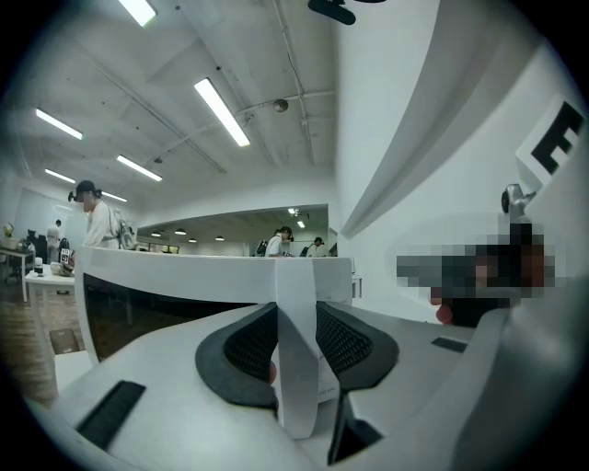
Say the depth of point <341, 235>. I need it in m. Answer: 2.580 metres, roughly.
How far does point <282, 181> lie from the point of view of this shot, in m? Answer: Depth: 3.050 metres.
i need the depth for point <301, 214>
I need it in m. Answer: It's about 5.221 metres away.
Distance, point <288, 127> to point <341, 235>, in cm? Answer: ~223.4 centimetres
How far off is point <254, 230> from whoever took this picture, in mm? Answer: The camera is 5075 millimetres from point <254, 230>.
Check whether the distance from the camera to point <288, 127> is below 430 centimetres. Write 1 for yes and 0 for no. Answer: 1
